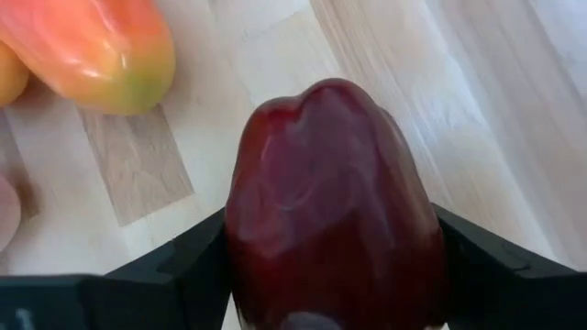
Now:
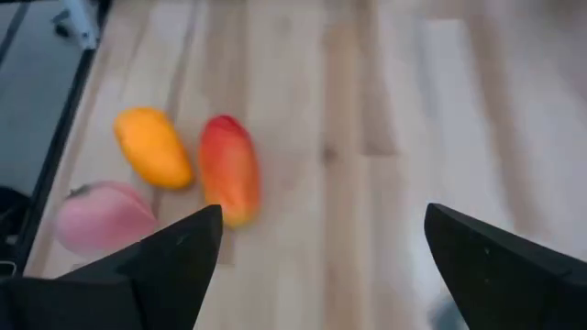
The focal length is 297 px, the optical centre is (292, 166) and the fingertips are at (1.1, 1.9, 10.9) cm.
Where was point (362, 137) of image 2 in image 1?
out of view
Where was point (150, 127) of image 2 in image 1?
out of view
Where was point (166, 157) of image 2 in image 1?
out of view
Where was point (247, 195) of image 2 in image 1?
[123, 16]
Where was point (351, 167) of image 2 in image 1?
out of view
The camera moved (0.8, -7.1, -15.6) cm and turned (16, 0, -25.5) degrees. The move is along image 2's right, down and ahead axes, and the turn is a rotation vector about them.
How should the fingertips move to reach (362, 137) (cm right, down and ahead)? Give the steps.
In image 1: out of view, so can't triangulate
Depth by eye ≈ 33.5 cm
Right of the camera = (x − centre x) × depth / focal length = (362 − 292) × 33.5 / 297 = 7.9 cm
Down from the camera = (y − centre y) × depth / focal length = (137 − 166) × 33.5 / 297 = -3.3 cm
From the fingertips = (right, down, depth) − fingertips = (7.9, -3.3, 33.5) − (1.1, 1.9, 10.9) = (6.8, -5.2, 22.6) cm
Between the fingers? no
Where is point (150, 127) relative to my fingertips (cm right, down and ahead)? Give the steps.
In image 1: out of view, so can't triangulate
Depth by eye ≈ 31.3 cm
Right of the camera = (x − centre x) × depth / focal length = (150 − 292) × 31.3 / 297 = -15.0 cm
Down from the camera = (y − centre y) × depth / focal length = (127 − 166) × 31.3 / 297 = -4.1 cm
From the fingertips = (right, down, depth) − fingertips = (-15.0, -4.1, 31.3) − (1.1, 1.9, 10.9) = (-16.1, -6.0, 20.4) cm
Between the fingers? no
